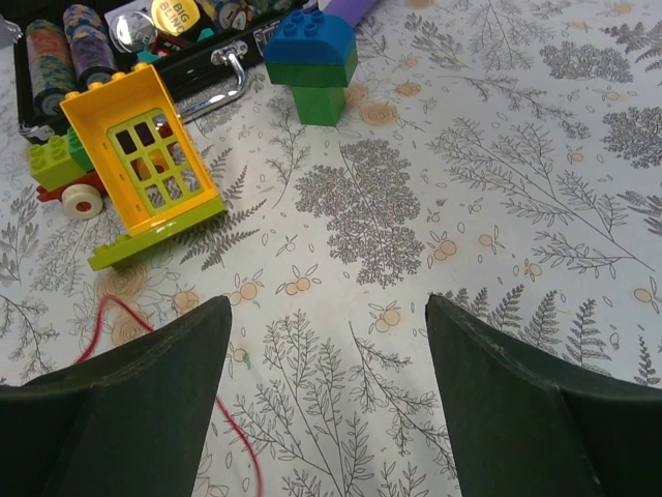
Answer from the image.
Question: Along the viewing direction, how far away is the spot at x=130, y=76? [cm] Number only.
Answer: 26.5

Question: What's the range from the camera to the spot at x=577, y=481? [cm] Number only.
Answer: 6.3

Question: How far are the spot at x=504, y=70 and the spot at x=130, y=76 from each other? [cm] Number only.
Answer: 29.2

